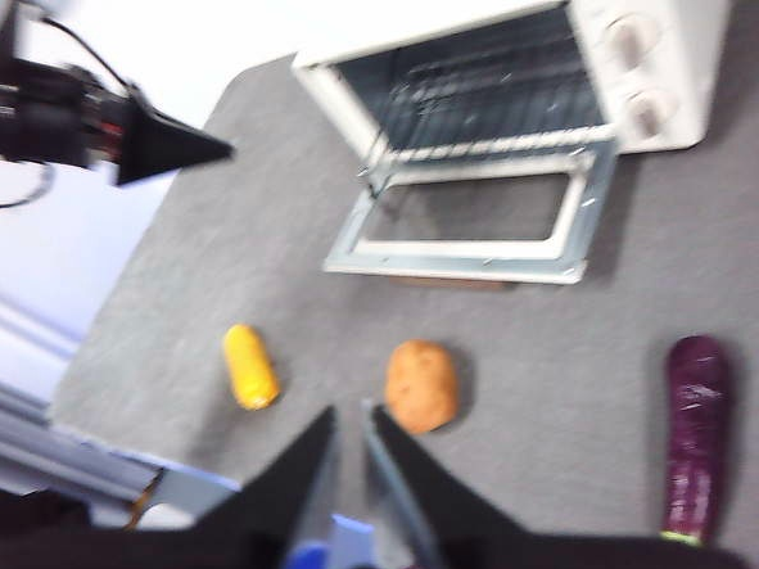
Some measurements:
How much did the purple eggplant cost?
I can't tell the eggplant's price from the photo.
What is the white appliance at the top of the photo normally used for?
Toasting or baking food
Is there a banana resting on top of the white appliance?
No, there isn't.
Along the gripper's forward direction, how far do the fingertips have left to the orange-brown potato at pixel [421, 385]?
32.6cm
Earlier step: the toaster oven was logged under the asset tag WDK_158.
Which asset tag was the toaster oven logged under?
The toaster oven was logged under asset tag WDK_158.
